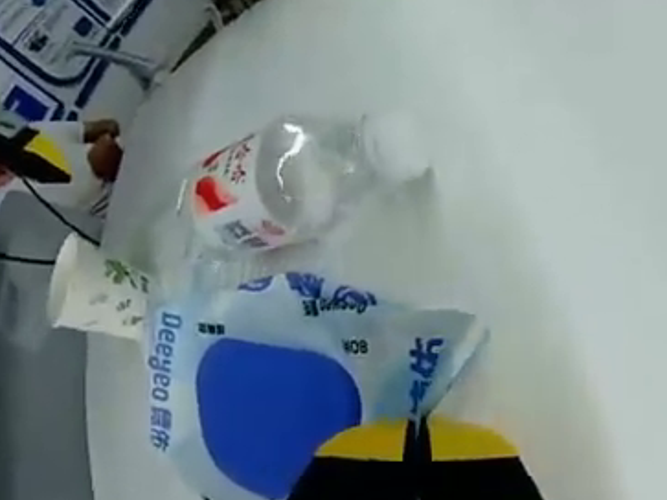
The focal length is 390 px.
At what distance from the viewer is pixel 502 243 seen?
0.483 feet

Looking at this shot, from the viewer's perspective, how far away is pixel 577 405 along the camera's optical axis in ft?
0.355

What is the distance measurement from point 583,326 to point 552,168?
7.0cm

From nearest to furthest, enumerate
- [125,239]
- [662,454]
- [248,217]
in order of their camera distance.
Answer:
[662,454]
[248,217]
[125,239]

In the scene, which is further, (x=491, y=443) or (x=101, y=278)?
(x=101, y=278)

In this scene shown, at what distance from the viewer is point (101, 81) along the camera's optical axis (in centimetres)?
180.3

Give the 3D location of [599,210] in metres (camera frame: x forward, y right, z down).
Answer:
(0.127, 0.104, -0.016)

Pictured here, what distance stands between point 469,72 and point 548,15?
6.7 centimetres

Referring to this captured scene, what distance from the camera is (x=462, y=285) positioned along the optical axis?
0.151 meters

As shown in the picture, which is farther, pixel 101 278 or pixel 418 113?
pixel 101 278

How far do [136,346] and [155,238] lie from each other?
0.317 feet

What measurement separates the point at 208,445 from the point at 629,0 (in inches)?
13.72

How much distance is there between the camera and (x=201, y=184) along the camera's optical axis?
0.191 metres

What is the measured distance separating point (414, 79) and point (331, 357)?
164mm

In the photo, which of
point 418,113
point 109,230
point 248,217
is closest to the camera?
point 248,217

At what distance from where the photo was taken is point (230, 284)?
0.761ft

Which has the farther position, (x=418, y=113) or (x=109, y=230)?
(x=109, y=230)

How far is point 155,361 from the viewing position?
0.222 meters

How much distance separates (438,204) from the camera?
172mm

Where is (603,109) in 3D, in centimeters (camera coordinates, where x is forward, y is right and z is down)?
(13.8, 12.1, -6.6)

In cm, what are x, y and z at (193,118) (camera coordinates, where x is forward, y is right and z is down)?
(37.9, -15.3, -13.6)

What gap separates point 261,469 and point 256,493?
1.4cm

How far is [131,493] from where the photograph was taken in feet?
0.780
